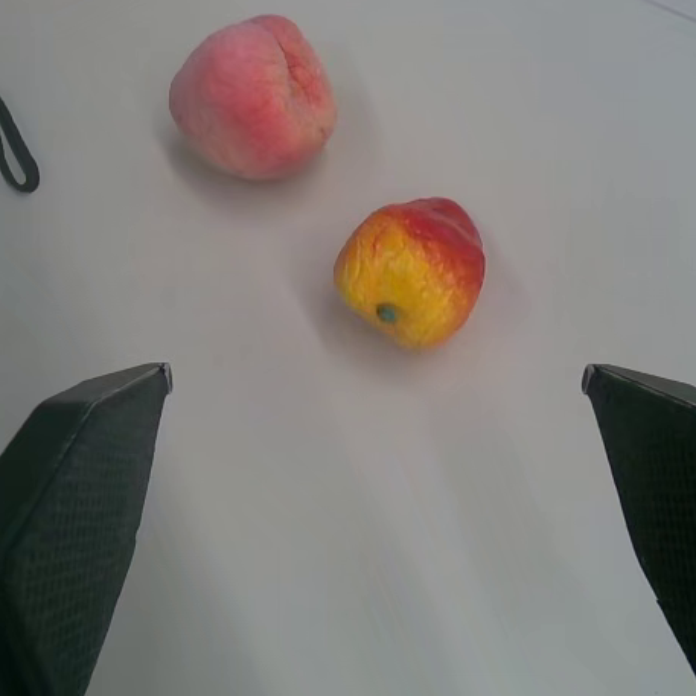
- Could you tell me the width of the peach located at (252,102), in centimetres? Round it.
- 6 cm
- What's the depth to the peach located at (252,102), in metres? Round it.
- 0.23 m
